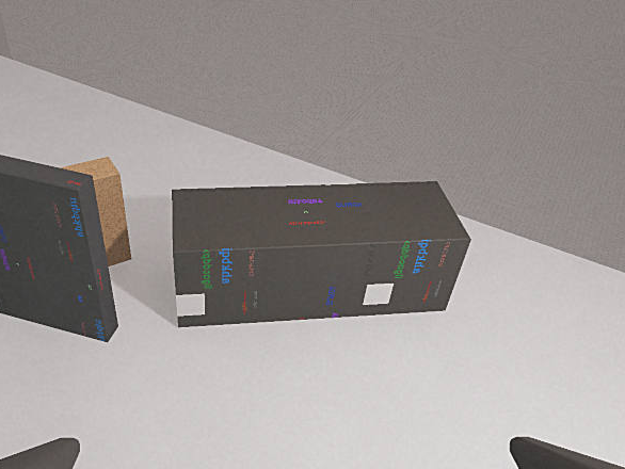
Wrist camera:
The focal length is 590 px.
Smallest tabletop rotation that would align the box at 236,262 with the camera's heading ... 75 degrees
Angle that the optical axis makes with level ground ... 39 degrees
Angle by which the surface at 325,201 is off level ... 0 degrees
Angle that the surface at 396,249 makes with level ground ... 90 degrees
